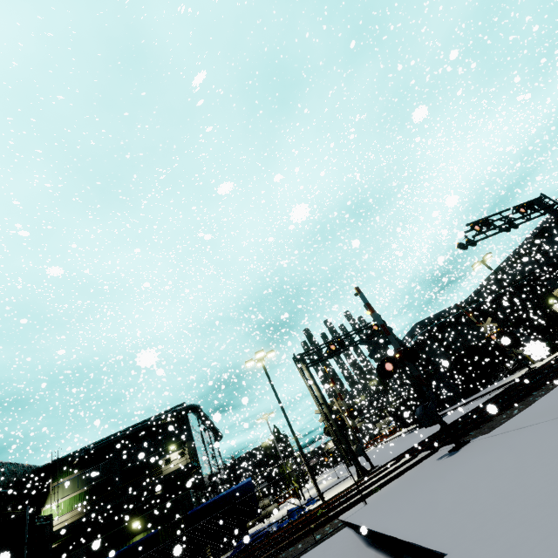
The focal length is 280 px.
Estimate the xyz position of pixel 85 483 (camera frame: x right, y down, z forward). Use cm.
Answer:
(-2108, 2232, 3045)

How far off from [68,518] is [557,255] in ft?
253

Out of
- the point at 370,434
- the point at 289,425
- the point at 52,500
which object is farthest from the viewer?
the point at 370,434

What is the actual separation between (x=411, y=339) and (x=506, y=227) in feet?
90.2

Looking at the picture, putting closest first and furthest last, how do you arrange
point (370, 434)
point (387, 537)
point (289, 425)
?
point (387, 537)
point (289, 425)
point (370, 434)

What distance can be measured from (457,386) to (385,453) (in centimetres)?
1555

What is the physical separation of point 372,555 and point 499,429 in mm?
7522

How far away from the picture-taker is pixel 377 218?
42.6ft

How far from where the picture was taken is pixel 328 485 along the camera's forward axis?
28.4 metres

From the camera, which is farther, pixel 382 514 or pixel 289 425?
pixel 289 425

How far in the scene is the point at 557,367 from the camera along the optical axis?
1606 centimetres

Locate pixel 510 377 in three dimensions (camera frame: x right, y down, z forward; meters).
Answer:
(24.15, 10.23, 29.11)

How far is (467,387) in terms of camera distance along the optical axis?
35.4 meters

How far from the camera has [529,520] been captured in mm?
3467

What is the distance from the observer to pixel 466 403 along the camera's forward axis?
1208 inches

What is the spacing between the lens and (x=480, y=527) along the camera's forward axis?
157 inches

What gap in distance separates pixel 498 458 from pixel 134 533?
1094 inches

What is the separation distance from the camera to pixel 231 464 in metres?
69.3

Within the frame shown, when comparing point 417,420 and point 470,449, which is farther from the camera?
point 417,420

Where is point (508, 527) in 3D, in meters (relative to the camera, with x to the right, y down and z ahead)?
(2.94, 3.19, 3.57)

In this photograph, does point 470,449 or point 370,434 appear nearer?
point 470,449

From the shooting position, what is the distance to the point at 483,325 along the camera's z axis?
25.8 m

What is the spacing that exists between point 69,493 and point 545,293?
61622mm
